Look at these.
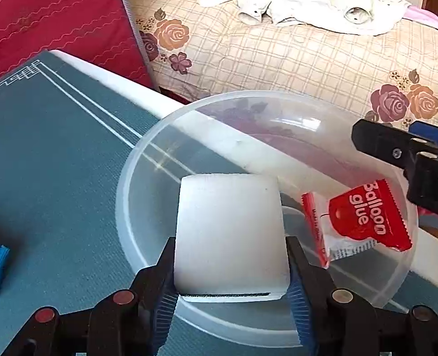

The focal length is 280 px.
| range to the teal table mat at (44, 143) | 27.7 cm |
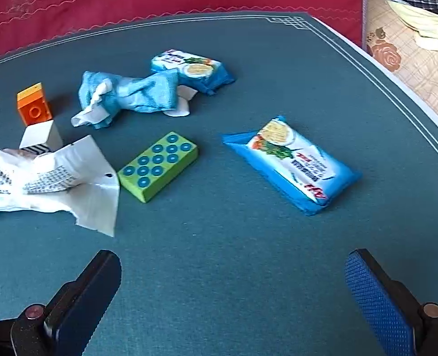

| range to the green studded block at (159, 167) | 20.4 cm |
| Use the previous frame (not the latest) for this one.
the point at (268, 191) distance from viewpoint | 11.8 cm |
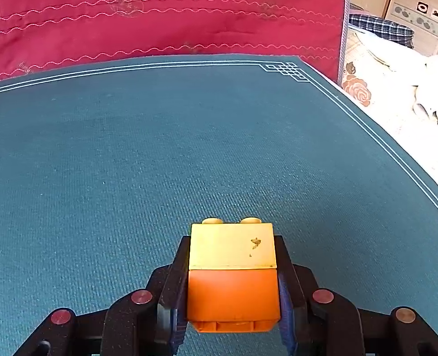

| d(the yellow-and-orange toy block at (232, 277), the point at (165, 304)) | 2.7 cm |
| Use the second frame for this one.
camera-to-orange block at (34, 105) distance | 24.3 cm |
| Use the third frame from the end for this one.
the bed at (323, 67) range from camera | 78.6 cm |
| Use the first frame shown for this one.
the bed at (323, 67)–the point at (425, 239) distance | 73.4 cm |
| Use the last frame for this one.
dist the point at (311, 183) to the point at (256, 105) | 13.4 cm |
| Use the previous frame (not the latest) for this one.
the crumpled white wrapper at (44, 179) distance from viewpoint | 15.7 cm |
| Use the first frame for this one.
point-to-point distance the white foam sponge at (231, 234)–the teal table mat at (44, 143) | 27.6 cm |
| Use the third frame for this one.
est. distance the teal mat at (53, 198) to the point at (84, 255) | 5.9 cm |
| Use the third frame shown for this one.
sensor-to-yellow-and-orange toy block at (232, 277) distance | 9.5 cm |
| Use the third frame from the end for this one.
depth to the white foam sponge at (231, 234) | 10.7 cm |
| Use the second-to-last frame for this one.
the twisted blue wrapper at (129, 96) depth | 24.5 cm |
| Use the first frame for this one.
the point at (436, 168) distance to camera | 7.7 cm |
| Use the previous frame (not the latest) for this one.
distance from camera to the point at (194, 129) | 25.3 cm |
